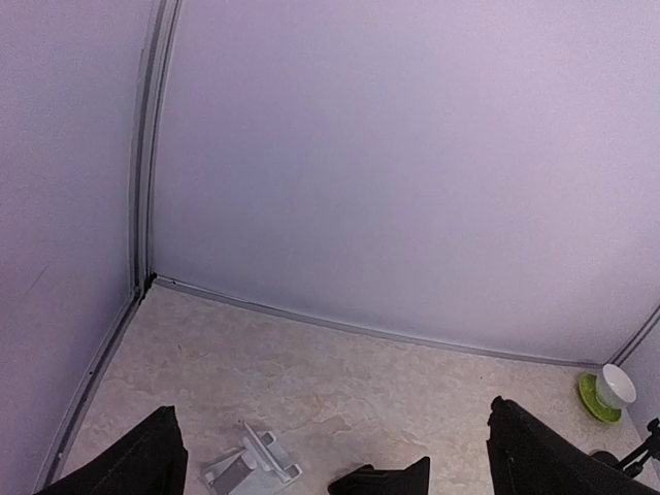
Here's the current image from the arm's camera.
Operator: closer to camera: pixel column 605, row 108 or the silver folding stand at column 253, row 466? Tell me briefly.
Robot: It's the silver folding stand at column 253, row 466.
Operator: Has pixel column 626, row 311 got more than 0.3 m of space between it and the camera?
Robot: yep
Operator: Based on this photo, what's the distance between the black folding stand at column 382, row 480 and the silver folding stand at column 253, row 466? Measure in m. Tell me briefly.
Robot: roughly 0.136 m
